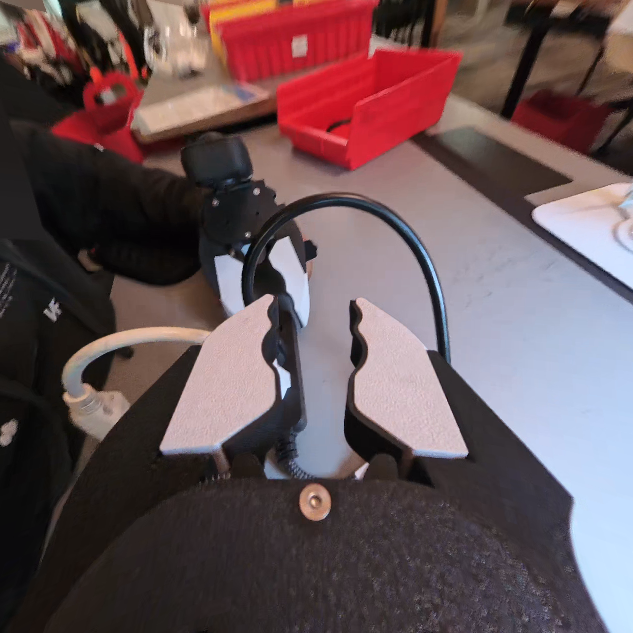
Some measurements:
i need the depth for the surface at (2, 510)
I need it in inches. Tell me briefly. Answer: Seen from the camera, the surface at (2, 510) lies at a depth of 7.3 in.
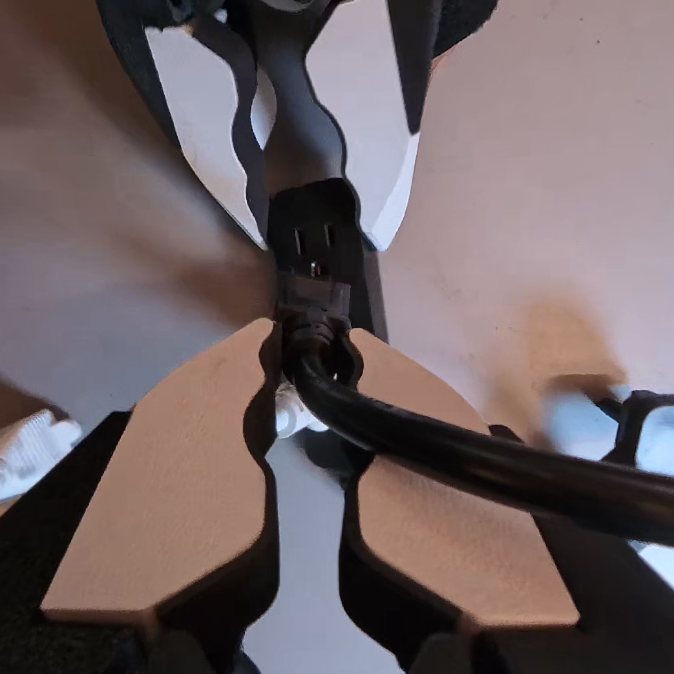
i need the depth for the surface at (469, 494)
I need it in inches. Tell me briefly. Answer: Seen from the camera, the surface at (469, 494) lies at a depth of 3.0 in.
